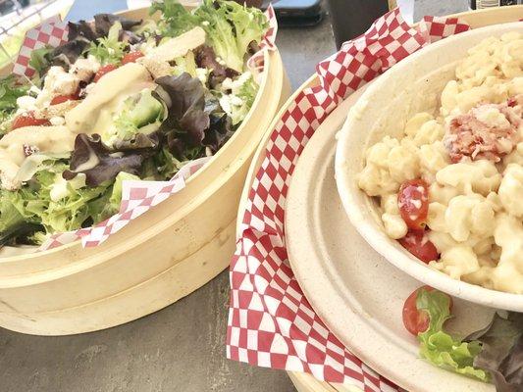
[request] camera to the cherry tomato at 416,315 longer than camera to pixel 353,52?
[reply] No
[request] What's the distance to the green salad leaf at 444,341 from the camera position, in millimetres?
[reply] About 449 millimetres
[request] The green salad leaf at 444,341 is how far from the cherry tomato at 416,315, in millimetres?
[reply] About 30 millimetres
[request] How much is the distance from pixel 3,315 to pixel 353,52, in millimetres?
[reply] About 316 millimetres
[request] How far away does pixel 3,315 sit from the point where this was shot, in millimetres?
[reply] About 618 millimetres
[request] Taking depth into account, what's the distance between pixel 299,274 and pixel 513,267, in millimetres?
[reply] About 124 millimetres
